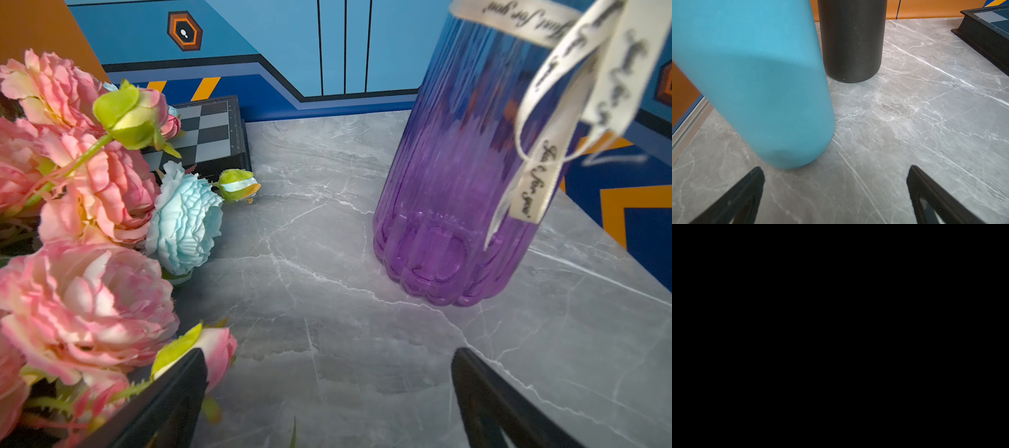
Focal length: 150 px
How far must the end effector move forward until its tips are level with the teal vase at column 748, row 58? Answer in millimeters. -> I'd say 8 mm.
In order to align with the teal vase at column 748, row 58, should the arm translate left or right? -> Hmm, left.
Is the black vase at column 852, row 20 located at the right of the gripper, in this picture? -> yep
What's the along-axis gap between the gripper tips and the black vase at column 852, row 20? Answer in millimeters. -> The black vase at column 852, row 20 is 120 mm ahead.
